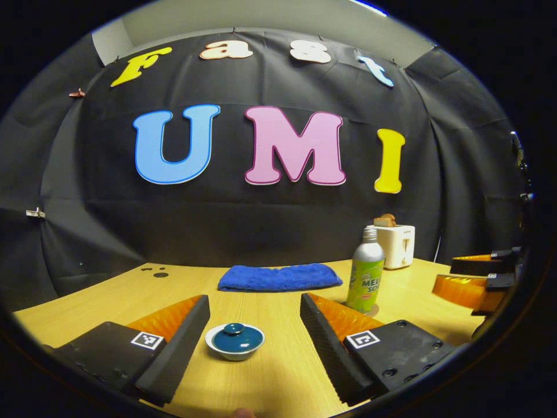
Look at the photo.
is the camera less than 9in away from the folded blue towel @ (279, 277)
Write 1 for yes and 0 for no. -> 0
How far is the bottle @ (366, 278) from where the picture was taken (inches)? Just the number. -> 11.2
Depth reading at pixel (160, 156) (inches)? Just the number. -> 20.5
Where along the depth axis is pixel (160, 229), counting from the camera (inches)? Just the number. -> 22.2
What is the distance between the camera and the white teacup @ (235, 350) (inches)? Just the number. -> 6.4
So how far away from us is pixel (358, 234) in this picture (inches)? Just the number. -> 27.8
Please tell me the depth of pixel (333, 122) as seen from the camera. [inches] Just the number. -> 25.5
Estimate the camera's range to pixel (342, 152). [inches] Just the number. -> 26.0
